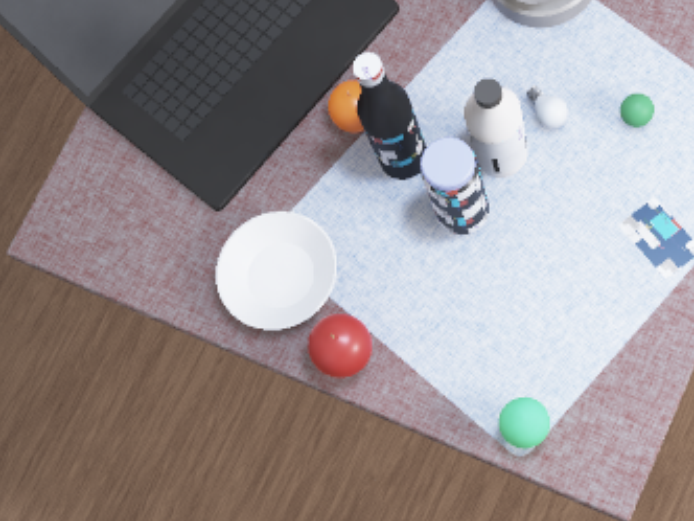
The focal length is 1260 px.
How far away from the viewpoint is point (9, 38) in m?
2.825

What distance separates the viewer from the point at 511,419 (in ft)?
4.423

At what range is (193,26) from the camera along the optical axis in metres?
1.640

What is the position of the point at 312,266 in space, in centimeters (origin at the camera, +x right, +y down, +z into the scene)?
(-4.1, 0.8, 150.8)

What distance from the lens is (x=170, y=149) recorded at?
159.0 cm

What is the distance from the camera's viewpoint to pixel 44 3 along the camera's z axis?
5.148 ft

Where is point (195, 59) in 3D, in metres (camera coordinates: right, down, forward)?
(-0.189, -0.250, 1.623)

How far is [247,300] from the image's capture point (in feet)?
4.943

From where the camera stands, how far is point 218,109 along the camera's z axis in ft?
5.232

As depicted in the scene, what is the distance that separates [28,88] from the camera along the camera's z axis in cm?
277.4

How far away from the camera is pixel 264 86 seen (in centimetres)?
159.2
